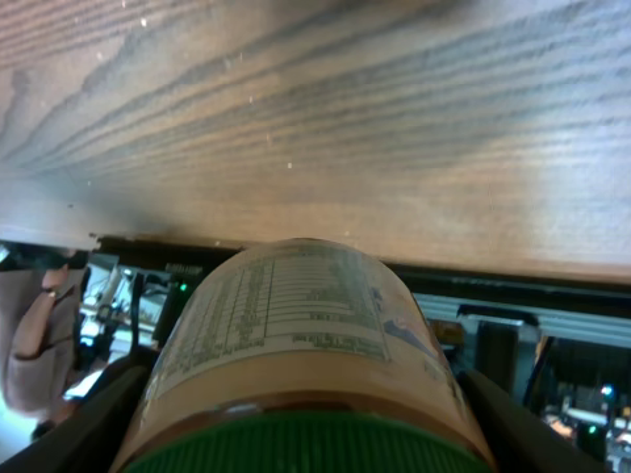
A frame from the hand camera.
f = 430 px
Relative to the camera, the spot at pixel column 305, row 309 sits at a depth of 3.0 in.
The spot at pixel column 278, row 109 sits 6.1 in from the camera.
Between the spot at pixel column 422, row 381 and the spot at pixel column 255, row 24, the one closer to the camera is the spot at pixel column 422, row 381.
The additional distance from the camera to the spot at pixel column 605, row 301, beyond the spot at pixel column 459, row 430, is 6.2 in.
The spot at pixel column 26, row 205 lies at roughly 15.8 in from the camera.
